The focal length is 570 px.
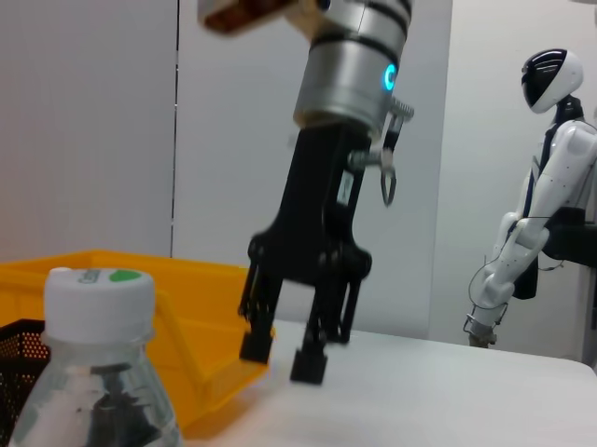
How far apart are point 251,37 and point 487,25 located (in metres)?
1.913

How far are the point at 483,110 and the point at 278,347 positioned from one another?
2.049m

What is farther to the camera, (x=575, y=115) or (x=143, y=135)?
(x=575, y=115)

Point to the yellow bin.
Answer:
[186,326]

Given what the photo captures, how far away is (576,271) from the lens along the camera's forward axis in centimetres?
241.9

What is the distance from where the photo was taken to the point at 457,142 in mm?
2494

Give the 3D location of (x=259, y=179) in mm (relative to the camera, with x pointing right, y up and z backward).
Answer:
(-48, 70, -846)

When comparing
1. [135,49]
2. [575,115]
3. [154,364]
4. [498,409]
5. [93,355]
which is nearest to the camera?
[93,355]

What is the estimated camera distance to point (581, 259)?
192.3 cm

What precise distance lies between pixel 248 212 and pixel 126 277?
26.81 inches

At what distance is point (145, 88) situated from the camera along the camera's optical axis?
79.3 centimetres

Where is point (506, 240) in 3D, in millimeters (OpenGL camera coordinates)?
(725, -50, -1933)

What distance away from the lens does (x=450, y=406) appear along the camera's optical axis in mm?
553

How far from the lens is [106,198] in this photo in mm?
724

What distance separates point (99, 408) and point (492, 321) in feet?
6.760

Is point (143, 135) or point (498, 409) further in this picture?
point (143, 135)

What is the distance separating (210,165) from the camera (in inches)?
33.96

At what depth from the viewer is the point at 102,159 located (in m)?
0.710
